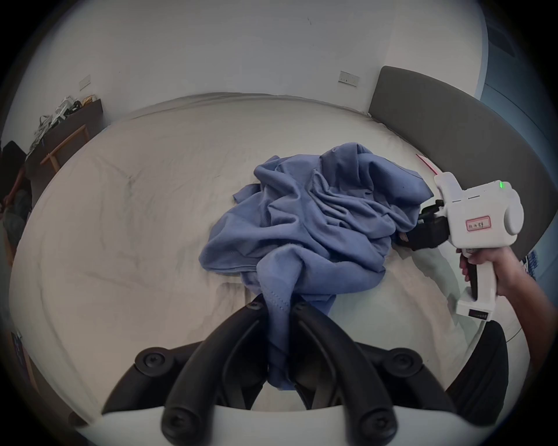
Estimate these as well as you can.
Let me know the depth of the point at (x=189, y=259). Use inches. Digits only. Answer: 6.7
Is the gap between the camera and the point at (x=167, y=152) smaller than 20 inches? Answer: Yes
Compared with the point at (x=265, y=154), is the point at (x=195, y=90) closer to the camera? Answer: No
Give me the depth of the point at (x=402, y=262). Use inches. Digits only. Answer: 8.1
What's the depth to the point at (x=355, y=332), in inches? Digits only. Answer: 5.5
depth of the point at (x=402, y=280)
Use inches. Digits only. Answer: 7.3
